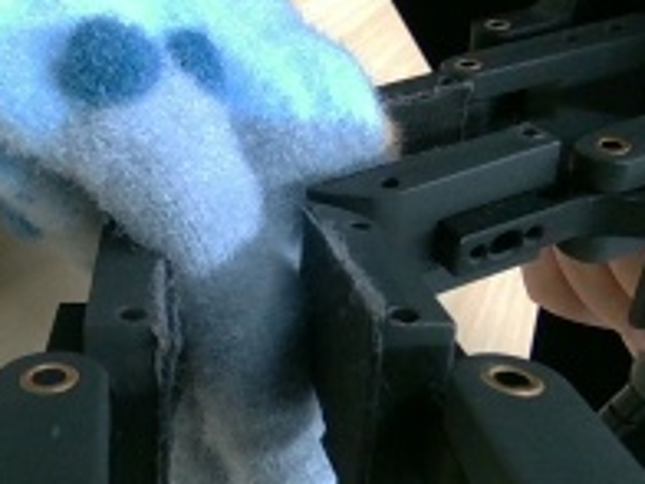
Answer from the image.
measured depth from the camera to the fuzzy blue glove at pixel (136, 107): 3.3 inches.
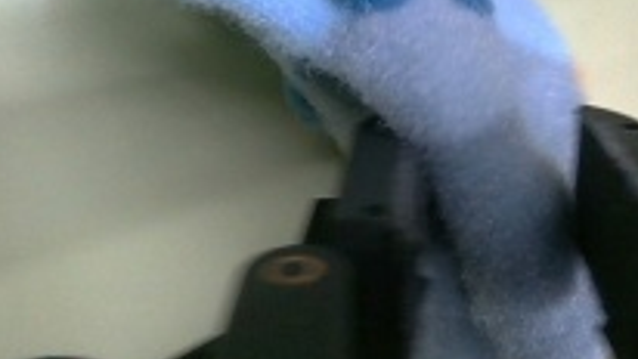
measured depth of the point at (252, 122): 5.6 inches.
